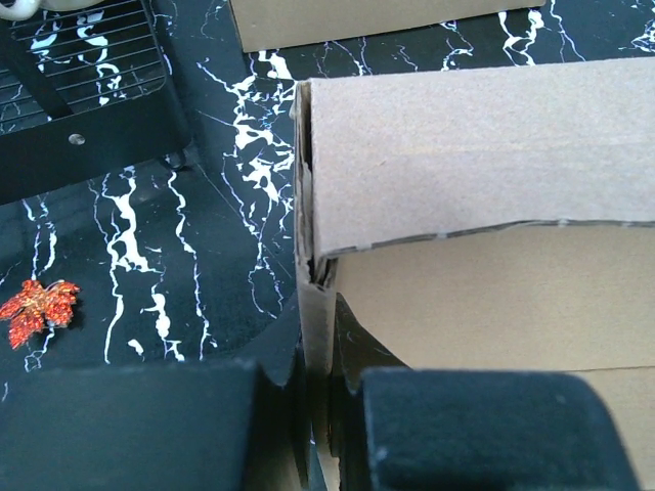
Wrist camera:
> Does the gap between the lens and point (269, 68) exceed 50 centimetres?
Nope
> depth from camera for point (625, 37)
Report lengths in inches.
12.7 inches
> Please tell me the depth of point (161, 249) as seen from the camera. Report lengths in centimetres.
26.4 centimetres
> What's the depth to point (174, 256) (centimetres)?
26.2 centimetres
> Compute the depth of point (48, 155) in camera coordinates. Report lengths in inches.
9.1 inches
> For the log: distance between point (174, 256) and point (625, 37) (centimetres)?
39.1 centimetres
